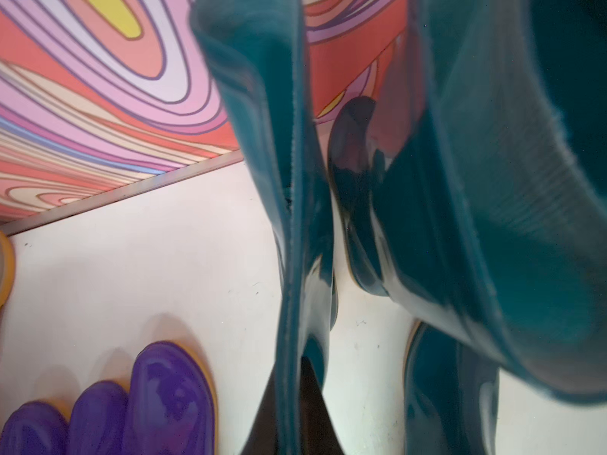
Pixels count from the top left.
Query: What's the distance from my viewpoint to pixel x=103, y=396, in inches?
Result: 11.3 in
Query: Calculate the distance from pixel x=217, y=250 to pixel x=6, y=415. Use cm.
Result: 34.8 cm
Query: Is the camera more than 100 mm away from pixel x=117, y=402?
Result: Yes
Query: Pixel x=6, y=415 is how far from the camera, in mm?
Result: 329 mm
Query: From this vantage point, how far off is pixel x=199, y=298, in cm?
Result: 34.6 cm
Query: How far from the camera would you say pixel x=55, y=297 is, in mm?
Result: 367 mm
